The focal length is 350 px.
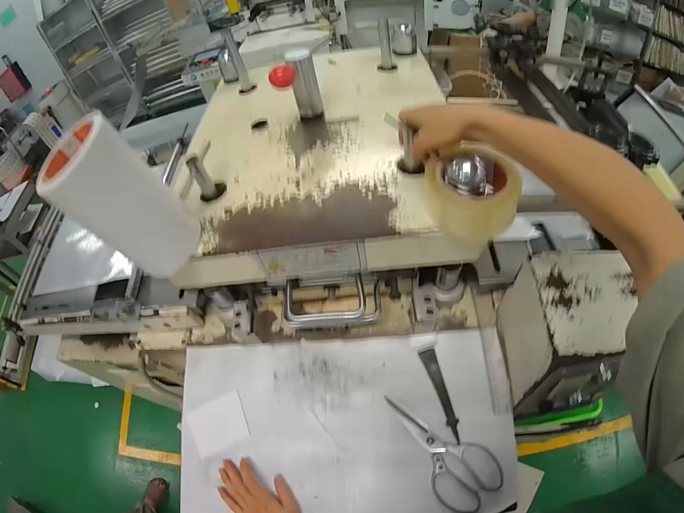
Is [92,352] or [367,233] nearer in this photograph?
[367,233]

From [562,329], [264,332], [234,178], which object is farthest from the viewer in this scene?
[264,332]

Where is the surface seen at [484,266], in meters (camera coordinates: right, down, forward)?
(0.219, 0.012, 0.511)

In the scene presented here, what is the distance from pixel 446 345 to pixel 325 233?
269 mm

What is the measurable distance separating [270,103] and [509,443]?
0.68 metres

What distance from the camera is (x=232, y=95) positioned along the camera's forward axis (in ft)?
2.08

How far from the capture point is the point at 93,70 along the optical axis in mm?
2551

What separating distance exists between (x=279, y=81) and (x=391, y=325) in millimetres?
405

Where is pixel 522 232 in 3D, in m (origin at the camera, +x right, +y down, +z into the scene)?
(0.305, -0.045, 0.538)

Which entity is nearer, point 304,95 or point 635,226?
point 635,226

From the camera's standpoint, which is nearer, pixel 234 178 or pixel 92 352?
pixel 234 178

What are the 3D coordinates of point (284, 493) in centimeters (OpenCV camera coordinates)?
(-8.2, 33.2, 41.0)

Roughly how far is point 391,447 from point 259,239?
335mm

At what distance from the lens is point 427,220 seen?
1.278 feet

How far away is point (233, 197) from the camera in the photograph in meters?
0.46

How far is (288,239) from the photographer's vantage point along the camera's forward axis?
0.40 metres

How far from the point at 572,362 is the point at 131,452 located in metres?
1.91

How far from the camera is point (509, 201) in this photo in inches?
13.55

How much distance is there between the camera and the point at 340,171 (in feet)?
1.48

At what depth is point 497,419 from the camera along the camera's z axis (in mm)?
436

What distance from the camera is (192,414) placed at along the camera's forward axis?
1.643 feet

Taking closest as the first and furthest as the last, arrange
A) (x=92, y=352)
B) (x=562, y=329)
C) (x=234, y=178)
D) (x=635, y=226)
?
(x=635, y=226), (x=562, y=329), (x=234, y=178), (x=92, y=352)

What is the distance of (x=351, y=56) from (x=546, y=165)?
0.56 meters
